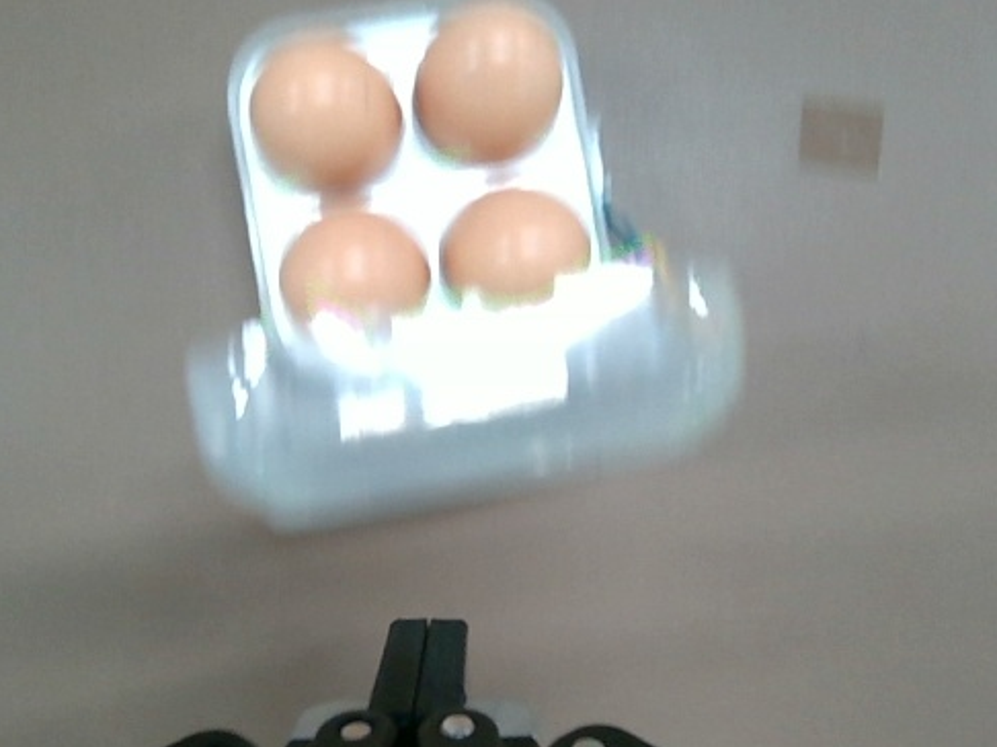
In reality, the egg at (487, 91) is 0.038 m wide.
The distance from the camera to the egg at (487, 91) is 0.209 m.
